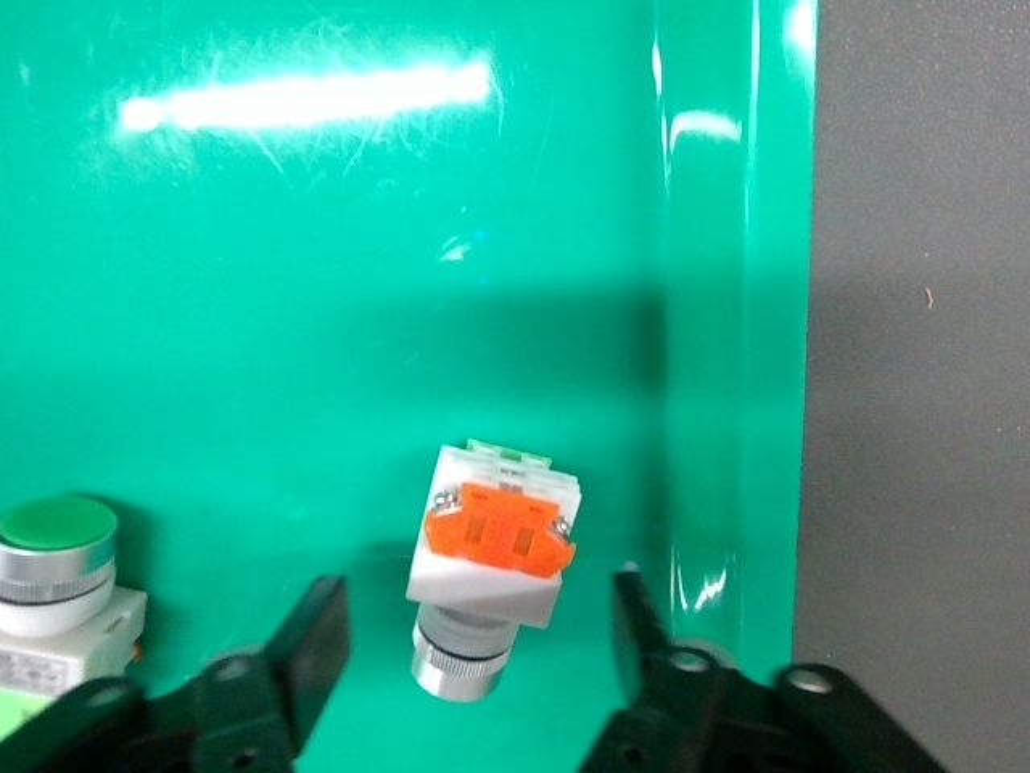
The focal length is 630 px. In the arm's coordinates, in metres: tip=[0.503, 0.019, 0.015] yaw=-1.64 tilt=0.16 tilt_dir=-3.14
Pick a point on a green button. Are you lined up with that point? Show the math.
Green button: pixel (58, 522)
Going straight down, the gripper lands at: (480, 629)
Gap right in the image ≈ -0.110 m
Gap up in the image ≈ 0.030 m
Image right, in the arm's axes = (cos(yaw), sin(yaw)) = (cos(-1.64), sin(-1.64)) = (-0.069, -0.998)
Image up, in the arm's axes = (-sin(yaw), cos(yaw)) = (0.998, -0.069)
Move = gap right × image right + gap up × image up = -0.110 × (-0.069, -0.998) + 0.030 × (0.998, -0.069) = (0.038, 0.108) m
New position = tip + move = (0.503, 0.019) + (0.038, 0.108) = (0.541, 0.127) m
Length of the move = √(0.038² + 0.108²) = 0.114 m
Lined up (within 0.02 m)? 0.114 ≥ 0.02, so no
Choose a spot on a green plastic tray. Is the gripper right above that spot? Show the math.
Green plastic tray: pixel (541, 253)
Going straight down, the gripper lands at: (480, 629)
Gap right in the image ≈ 0.018 m
Gap up in the image ≈ 0.096 m
Image right, in the arm's axes = (cos(yaw), sin(yaw)) = (cos(-1.64), sin(-1.64)) = (-0.069, -0.998)
Image up, in the arm's axes = (-sin(yaw), cos(yaw)) = (0.998, -0.069)
Move = gap right × image right + gap up × image up = 0.018 × (-0.069, -0.998) + 0.096 × (0.998, -0.069) = (0.095, -0.025) m
New position = tip + move = (0.503, 0.019) + (0.095, -0.025) = (0.598, -0.006) m
Length of the move = √(0.095² + (-0.025)²) = 0.098 m
Lined up (within 0.02 m)? 0.098 ≥ 0.02, so no
